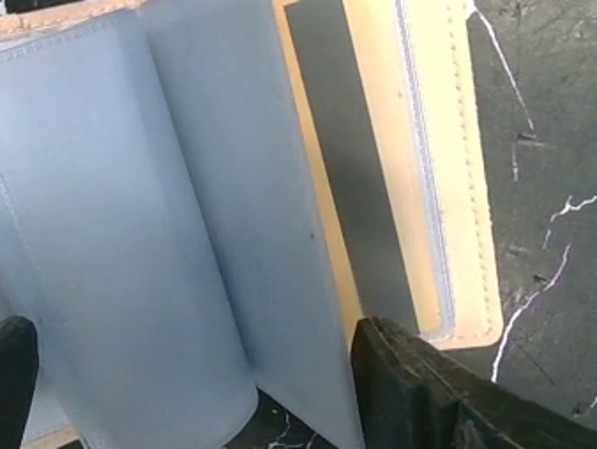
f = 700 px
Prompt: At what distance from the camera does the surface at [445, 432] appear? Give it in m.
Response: ~0.093 meters

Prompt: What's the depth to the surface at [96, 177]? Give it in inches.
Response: ~5.2 inches

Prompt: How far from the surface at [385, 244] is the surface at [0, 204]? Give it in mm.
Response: ~89 millimeters

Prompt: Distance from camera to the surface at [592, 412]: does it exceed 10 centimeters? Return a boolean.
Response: true

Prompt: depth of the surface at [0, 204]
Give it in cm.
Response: ~12.8 centimeters

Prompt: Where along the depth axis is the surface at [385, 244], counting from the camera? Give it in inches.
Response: ~6.7 inches

